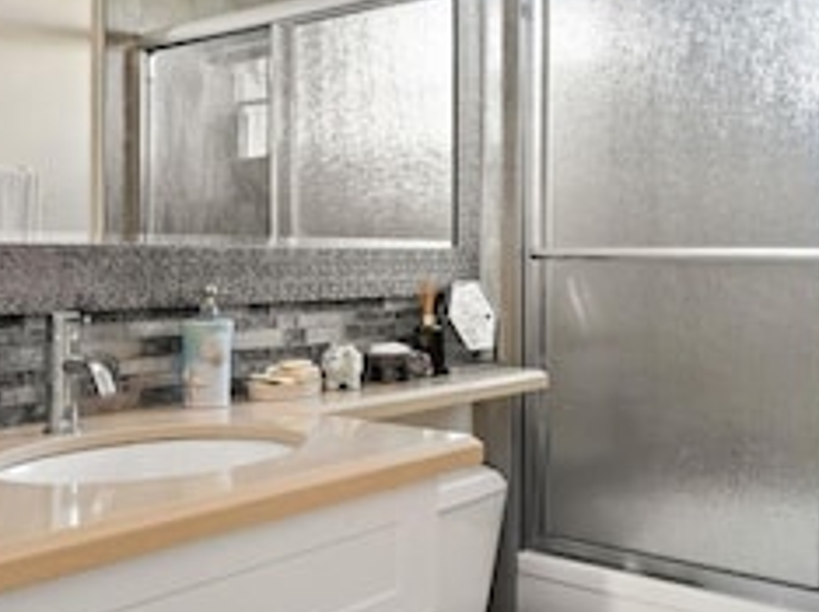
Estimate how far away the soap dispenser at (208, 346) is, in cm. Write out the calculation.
Edges: (211, 283), (205, 409)
True size ≈ 21.4 cm
Apparent size = √((211 − 205)² + (409 − 283)²) = 126 px
Focal length ≈ 990 px
Distance = focal length × true size ÷ apparent size = 990 × 21.4 ÷ 126 = 168.1 cm
